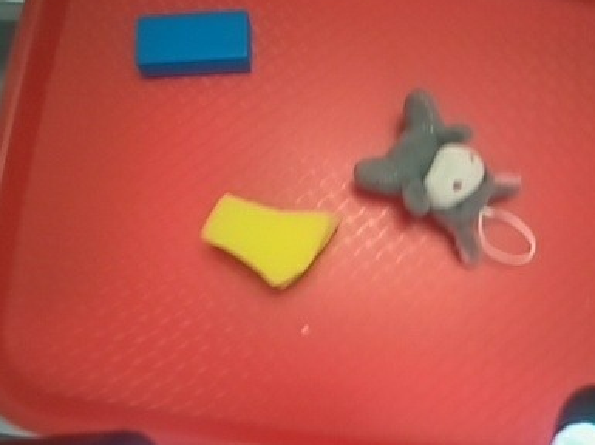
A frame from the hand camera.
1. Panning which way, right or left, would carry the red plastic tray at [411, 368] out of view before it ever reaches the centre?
left
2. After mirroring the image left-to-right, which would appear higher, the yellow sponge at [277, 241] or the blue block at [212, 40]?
the blue block
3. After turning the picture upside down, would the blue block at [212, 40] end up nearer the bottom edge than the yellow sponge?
yes
